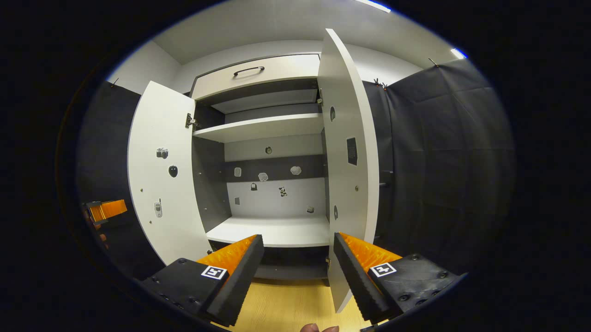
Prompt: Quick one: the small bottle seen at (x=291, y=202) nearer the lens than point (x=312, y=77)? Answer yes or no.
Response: not found

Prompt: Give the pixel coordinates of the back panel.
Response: (x=277, y=193)

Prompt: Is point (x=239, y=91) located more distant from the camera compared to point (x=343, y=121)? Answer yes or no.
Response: yes

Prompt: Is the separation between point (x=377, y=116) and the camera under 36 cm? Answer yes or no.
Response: no

